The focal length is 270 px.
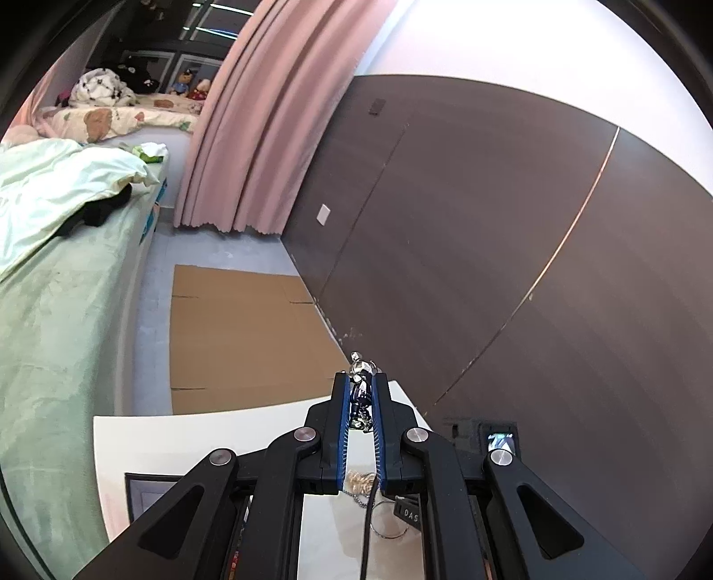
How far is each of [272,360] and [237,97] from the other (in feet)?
4.049

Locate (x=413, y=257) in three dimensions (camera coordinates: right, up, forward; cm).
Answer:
(17.8, 17.1, 86.8)

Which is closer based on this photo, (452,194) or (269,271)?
(452,194)

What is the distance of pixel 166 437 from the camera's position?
0.208m

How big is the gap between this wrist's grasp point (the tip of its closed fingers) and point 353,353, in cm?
96.2

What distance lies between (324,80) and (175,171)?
917 millimetres

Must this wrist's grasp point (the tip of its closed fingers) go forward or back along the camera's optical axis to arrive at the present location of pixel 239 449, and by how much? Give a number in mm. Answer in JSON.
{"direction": "forward", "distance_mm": 115}

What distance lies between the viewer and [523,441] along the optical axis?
54.8 centimetres

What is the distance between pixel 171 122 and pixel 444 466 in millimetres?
1655

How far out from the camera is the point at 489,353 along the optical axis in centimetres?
65.4

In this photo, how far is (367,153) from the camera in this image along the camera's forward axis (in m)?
1.071

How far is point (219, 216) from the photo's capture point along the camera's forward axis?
4.378ft

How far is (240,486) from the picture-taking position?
59 millimetres

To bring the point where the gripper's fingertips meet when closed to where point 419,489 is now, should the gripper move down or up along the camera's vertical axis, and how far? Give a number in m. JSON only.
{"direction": "down", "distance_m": 0.017}

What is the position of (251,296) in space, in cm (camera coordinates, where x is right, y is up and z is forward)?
(-47.6, 6.2, 115.2)

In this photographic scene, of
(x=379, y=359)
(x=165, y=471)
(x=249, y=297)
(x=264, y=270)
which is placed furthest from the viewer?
(x=264, y=270)

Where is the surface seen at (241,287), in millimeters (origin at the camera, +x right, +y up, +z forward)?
(-538, 107, 1172)

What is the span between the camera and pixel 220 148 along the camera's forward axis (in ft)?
3.529

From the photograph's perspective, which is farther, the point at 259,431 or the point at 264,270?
the point at 264,270

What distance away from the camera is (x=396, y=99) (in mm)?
935

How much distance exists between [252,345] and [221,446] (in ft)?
2.461

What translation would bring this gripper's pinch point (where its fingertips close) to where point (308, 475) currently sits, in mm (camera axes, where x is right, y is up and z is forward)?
(-13, -9, -67)

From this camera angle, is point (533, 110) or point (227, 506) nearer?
point (227, 506)

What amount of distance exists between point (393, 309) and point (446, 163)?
52.8cm

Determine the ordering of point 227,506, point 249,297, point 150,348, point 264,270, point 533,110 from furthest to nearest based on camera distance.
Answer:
1. point 264,270
2. point 249,297
3. point 150,348
4. point 533,110
5. point 227,506

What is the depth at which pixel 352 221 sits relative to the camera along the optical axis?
112.8 cm

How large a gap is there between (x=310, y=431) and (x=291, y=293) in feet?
4.166
